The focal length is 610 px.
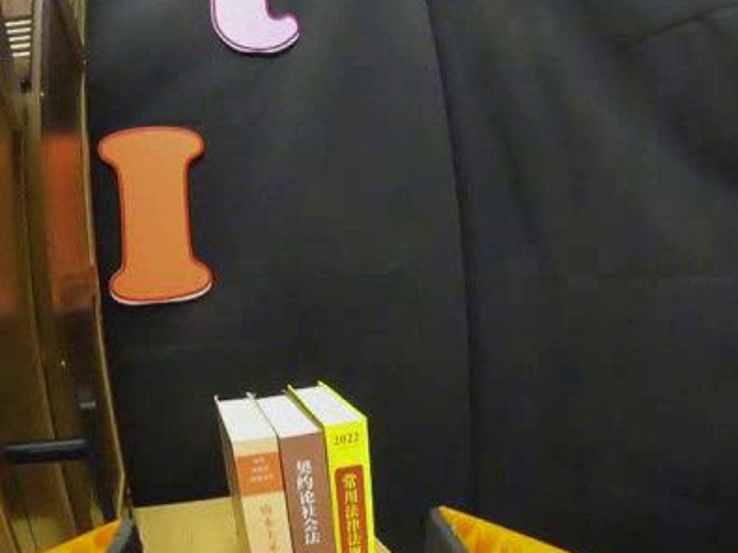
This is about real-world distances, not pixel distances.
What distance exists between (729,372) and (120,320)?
2.991 feet

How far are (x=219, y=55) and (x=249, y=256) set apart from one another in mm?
410

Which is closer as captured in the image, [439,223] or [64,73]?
[64,73]

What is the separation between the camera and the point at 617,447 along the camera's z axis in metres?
0.823

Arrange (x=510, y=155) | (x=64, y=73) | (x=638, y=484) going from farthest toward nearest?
1. (x=510, y=155)
2. (x=638, y=484)
3. (x=64, y=73)

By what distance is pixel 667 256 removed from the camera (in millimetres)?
747

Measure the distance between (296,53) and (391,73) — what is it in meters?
0.183

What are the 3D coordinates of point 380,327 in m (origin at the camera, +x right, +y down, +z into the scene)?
(0.021, 0.104, 1.056)

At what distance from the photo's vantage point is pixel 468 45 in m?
1.054

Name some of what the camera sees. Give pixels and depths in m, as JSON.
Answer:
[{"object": "dark handle", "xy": [45, 454], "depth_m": 0.174}]

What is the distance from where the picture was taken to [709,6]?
2.034 ft

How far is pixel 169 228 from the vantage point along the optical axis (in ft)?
3.074

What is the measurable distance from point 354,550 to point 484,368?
0.597 m

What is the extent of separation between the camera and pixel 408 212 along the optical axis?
3.498 ft

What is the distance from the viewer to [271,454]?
0.508m

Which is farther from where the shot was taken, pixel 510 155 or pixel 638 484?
pixel 510 155

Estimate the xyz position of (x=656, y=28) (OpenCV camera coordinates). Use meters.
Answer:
(0.419, -0.378, 0.703)

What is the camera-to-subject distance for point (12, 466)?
6.58 inches
